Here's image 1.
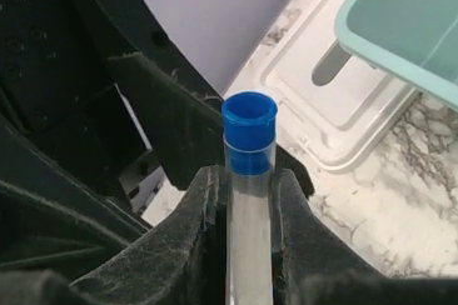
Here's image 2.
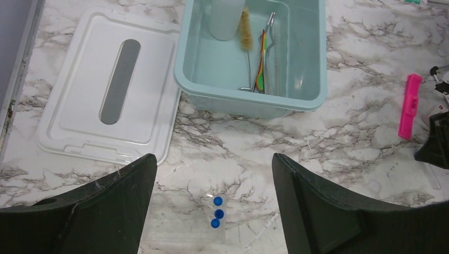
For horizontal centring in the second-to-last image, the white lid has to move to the left.
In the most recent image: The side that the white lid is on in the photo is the left.
